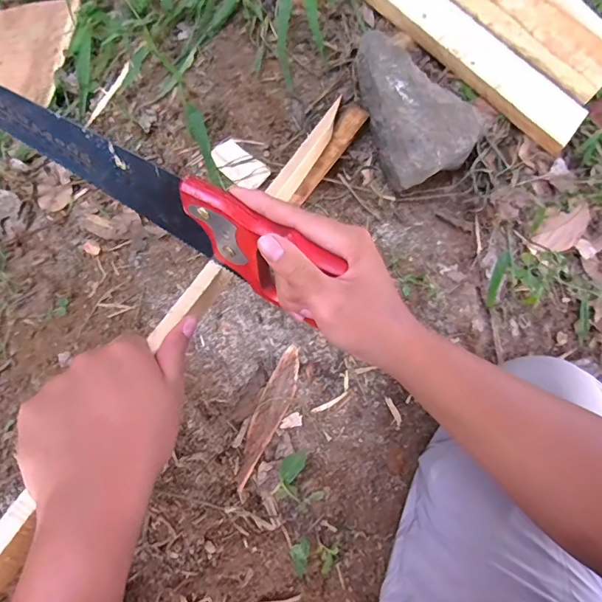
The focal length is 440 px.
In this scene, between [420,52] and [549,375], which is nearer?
[549,375]

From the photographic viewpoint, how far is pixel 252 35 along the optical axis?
1.831 ft

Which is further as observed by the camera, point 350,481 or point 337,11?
point 337,11

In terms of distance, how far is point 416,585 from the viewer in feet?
1.44

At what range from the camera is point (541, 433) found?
1.060ft

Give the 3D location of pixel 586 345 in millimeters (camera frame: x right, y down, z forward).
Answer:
(398, 62, 618)

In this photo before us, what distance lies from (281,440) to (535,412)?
9.81 inches

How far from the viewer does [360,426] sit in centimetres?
50.5

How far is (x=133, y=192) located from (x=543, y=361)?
0.46m

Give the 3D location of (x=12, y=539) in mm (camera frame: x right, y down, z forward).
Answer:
(-181, 150, 279)

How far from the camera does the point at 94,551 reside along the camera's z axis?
0.831 feet

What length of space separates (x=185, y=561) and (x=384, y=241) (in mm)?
401

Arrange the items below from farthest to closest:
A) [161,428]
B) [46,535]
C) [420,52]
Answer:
[420,52] > [161,428] > [46,535]

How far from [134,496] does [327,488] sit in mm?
260

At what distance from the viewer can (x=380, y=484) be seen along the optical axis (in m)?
0.53

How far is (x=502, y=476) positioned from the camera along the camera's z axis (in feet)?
1.12

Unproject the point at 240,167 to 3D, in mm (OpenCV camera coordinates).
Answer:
(-72, -157, 522)

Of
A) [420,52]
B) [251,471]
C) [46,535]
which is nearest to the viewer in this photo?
[46,535]

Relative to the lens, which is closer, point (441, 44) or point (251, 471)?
point (251, 471)

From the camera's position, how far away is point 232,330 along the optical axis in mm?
497

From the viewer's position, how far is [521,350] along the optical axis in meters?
0.61

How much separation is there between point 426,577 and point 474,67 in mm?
567

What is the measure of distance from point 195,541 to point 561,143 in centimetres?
60.2
